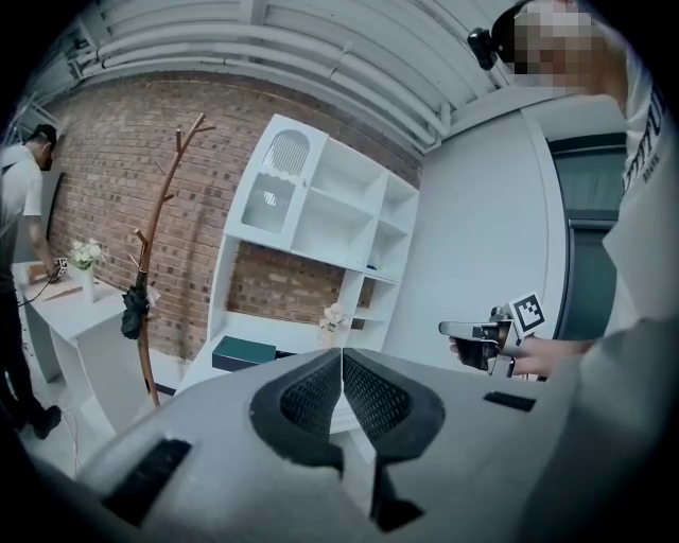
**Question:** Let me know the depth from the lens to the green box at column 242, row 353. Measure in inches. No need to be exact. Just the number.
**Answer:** 21

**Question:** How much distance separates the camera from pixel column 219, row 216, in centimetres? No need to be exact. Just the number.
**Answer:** 81

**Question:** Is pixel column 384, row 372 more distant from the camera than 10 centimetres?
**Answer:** no

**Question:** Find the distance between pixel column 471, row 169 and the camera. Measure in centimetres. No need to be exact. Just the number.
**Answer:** 95

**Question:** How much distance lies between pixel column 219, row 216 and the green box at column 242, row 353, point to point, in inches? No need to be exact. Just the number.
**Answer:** 31

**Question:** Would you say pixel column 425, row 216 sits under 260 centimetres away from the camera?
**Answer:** yes

